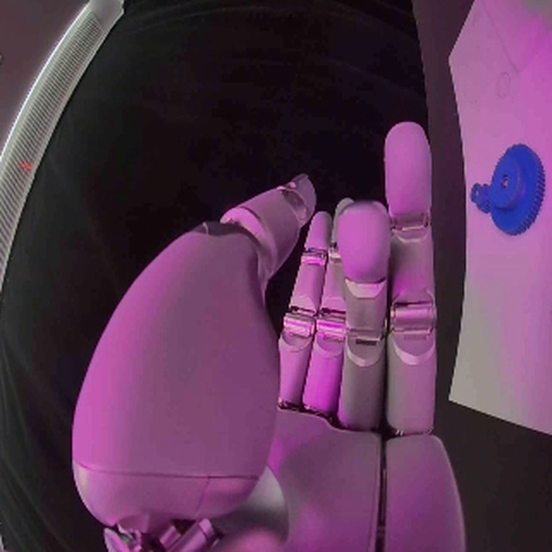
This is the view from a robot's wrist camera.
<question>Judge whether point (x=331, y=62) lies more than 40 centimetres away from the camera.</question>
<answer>yes</answer>
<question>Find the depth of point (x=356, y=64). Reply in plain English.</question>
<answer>65.5 centimetres, roughly.</answer>
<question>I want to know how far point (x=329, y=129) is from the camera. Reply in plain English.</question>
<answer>That's 62.4 centimetres.</answer>
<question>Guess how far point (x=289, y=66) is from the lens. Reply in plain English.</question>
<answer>About 67.3 centimetres.</answer>
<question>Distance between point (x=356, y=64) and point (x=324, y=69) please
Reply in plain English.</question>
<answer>About 11.9 centimetres.</answer>
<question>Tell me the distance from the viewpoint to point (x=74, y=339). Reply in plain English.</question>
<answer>The depth is 58.9 centimetres.</answer>
